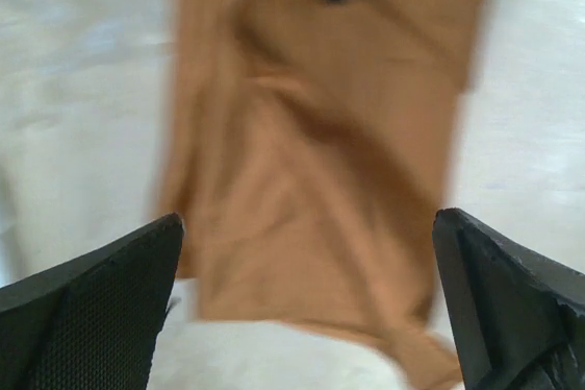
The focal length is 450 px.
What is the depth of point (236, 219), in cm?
26.5
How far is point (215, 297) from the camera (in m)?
0.282
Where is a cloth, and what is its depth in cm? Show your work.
Pixel: (321, 82)
Endpoints: (170, 122), (448, 146)
Apparent size = sqrt((448 - 170)**2 + (146 - 122)**2) = 279 px
Actual size ~ 15.5 cm
Distance from the camera = focal length * actual size / apparent size = 450 * 15.5 / 279 = 25.0 cm
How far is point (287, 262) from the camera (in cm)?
27.0
